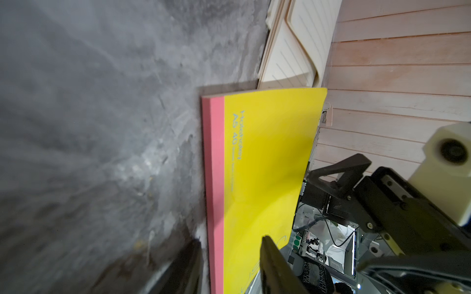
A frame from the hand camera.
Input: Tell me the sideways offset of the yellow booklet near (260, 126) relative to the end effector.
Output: 18 millimetres right
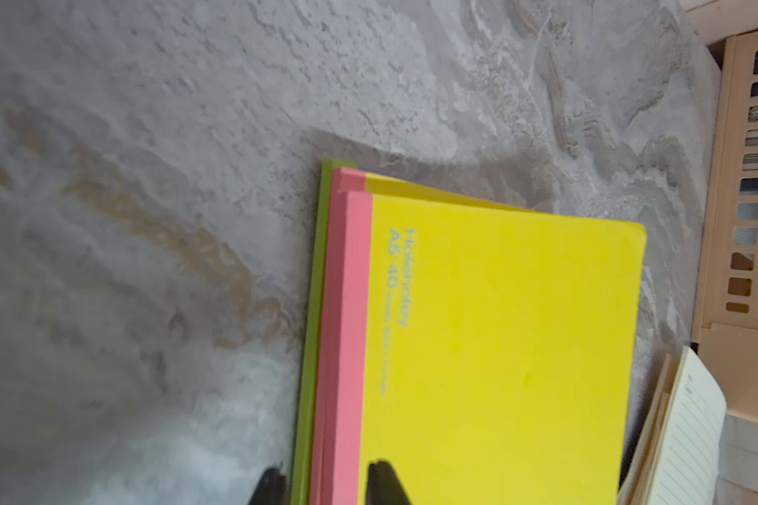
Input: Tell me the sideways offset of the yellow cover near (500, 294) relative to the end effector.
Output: 60 millimetres right
